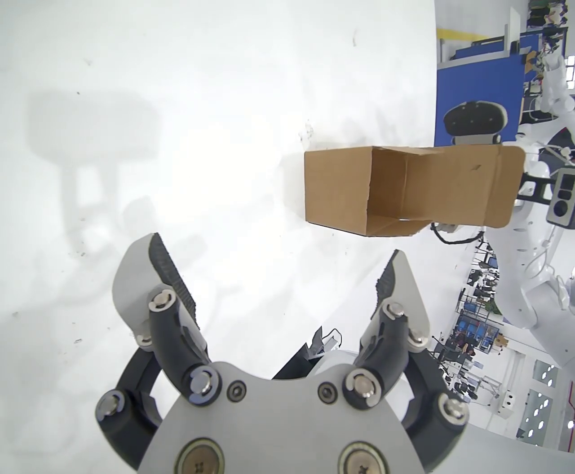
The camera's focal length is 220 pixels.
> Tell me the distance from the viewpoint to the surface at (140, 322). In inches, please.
3.0in
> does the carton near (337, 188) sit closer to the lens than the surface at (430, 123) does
Yes
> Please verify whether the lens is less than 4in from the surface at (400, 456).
Yes
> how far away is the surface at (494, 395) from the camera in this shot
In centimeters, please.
485.4cm
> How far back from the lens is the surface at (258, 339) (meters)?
0.265m
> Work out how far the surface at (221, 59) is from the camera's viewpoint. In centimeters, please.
16.0cm
